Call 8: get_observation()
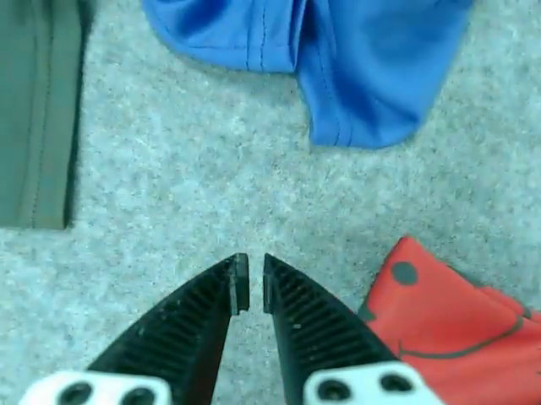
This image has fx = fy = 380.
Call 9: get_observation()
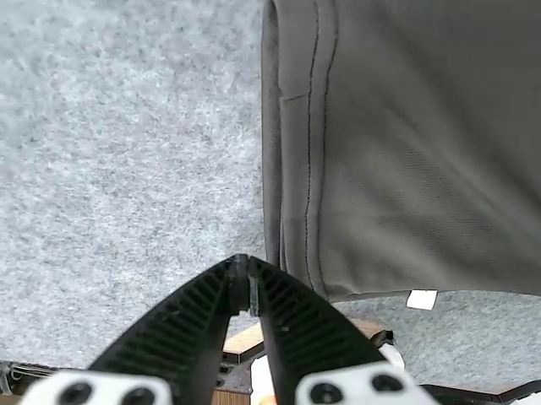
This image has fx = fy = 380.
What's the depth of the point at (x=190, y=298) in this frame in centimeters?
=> 10.6 centimeters.
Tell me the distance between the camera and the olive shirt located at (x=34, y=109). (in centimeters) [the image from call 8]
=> 15.4 centimeters.
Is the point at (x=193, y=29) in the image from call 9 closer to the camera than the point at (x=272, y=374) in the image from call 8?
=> Yes.
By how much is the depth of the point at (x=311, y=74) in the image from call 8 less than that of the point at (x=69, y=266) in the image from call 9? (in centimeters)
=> 4.4 centimeters.
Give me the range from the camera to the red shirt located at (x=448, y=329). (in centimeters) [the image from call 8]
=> 16.7 centimeters.
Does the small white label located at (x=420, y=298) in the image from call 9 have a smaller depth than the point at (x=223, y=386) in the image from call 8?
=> No.
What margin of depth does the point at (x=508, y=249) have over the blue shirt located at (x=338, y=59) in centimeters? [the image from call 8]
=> 3.2 centimeters.
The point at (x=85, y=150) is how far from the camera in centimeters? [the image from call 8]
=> 16.0 centimeters.
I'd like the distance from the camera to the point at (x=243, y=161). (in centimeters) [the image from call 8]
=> 16.4 centimeters.
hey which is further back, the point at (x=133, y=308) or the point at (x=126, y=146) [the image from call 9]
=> The point at (x=133, y=308).
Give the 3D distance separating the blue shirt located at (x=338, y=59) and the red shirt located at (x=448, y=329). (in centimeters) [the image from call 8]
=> 12.2 centimeters.
